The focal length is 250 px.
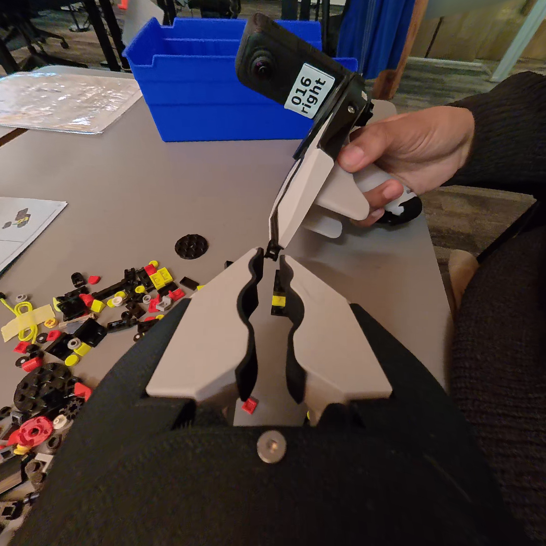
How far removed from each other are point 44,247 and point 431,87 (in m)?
3.615

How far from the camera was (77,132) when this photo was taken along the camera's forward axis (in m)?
0.387

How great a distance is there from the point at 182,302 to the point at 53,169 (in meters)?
0.374

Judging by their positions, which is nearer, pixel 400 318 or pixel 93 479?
pixel 93 479

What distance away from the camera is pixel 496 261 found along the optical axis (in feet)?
0.717

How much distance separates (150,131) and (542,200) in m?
0.538

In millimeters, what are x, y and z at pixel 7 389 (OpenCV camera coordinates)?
(-184, 81, 171)

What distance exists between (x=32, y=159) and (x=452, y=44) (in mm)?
4660

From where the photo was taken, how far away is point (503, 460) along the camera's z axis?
0.131 m

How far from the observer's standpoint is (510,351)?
164mm

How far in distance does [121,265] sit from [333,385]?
0.240 meters

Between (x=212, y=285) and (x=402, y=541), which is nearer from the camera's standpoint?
(x=402, y=541)

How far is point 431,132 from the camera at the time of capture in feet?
0.634

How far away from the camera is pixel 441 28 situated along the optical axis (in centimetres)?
302.6

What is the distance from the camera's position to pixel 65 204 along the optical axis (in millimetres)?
288

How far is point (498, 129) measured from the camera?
0.212m

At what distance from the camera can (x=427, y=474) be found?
45mm

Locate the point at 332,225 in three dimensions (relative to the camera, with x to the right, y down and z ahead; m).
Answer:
(0.050, -0.039, 0.206)

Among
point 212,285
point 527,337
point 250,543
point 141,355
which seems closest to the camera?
point 250,543

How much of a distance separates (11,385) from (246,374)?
0.209 meters

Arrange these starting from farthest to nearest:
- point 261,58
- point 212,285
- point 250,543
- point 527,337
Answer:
point 261,58, point 527,337, point 212,285, point 250,543

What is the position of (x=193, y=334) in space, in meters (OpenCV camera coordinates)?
(-0.026, 0.020, 0.081)
